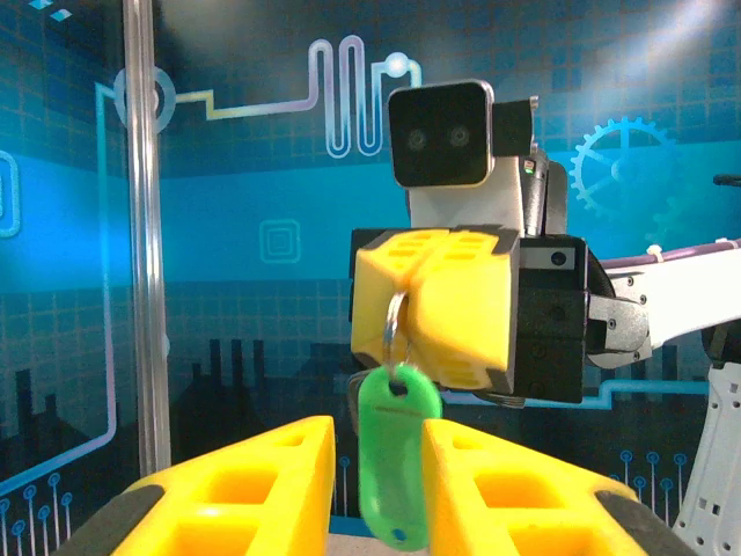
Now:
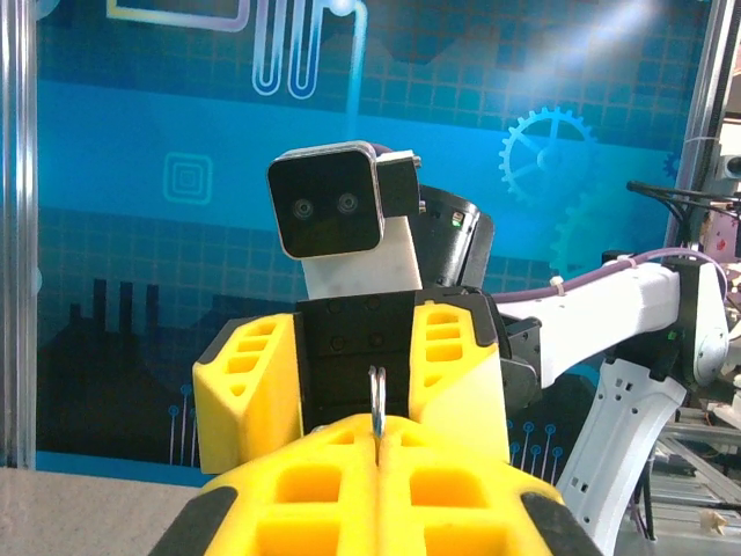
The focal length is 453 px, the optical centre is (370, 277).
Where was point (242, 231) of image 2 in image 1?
[331, 281]
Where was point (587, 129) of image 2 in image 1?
[662, 132]
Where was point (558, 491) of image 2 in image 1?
[683, 517]
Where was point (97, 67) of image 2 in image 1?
[202, 161]
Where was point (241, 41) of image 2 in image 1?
[314, 116]
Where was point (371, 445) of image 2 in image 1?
moved
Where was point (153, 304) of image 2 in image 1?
[260, 357]
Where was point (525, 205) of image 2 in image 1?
[606, 220]
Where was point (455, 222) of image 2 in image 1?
moved
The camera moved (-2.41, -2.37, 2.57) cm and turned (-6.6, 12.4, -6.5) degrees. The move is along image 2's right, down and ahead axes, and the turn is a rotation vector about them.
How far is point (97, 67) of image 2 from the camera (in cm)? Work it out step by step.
In image 1: (202, 161)
Lens distortion: small
With the camera's turn undone = (202, 161) rotated by (6.6, -12.4, 6.5) degrees = (89, 59)
Parallax in x = 89 - 97 = -8 px, too small to triangulate
Depth by eye ~ 66.8 cm
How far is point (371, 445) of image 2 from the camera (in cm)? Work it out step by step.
In image 1: it moved, so can't triangulate
Depth by eye ~ 7.7 cm
